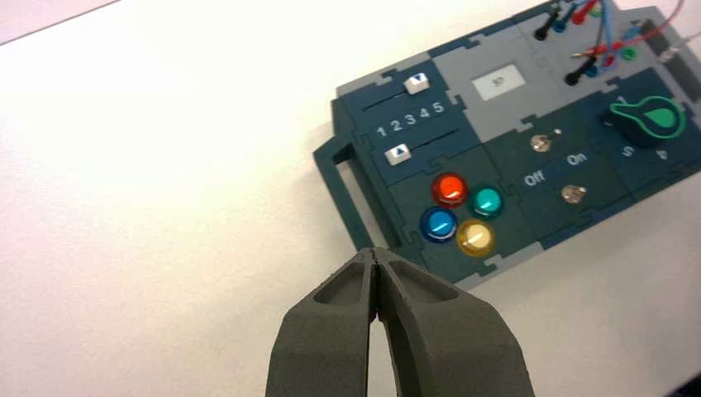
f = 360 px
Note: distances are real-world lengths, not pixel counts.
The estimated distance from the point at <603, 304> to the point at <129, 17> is 26 inches.
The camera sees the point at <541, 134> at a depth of 13 inches.
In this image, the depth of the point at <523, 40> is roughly 14 inches.
